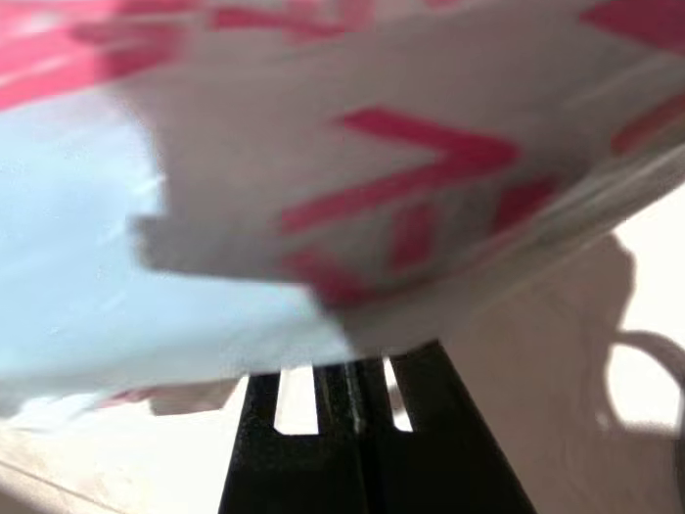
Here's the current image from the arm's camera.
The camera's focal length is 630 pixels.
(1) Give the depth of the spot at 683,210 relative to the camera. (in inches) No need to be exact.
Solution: 12 in
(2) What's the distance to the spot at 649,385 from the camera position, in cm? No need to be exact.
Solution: 31 cm
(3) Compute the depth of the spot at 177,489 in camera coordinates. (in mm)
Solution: 366 mm
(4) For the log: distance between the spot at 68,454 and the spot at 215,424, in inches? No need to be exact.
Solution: 4 in
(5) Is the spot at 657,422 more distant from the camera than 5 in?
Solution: Yes
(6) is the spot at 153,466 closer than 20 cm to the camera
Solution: No
